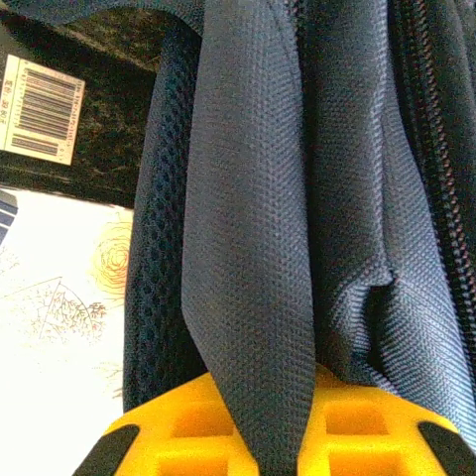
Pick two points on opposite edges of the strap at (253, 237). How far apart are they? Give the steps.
Actual span ≈ 2.5 cm
Edge pixels: (184, 240), (307, 235)
Apparent span = √((307 − 184)² + (240 − 235)²) = 123 px
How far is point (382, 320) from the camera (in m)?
0.08
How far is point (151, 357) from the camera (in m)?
0.09
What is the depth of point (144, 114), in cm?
18.7
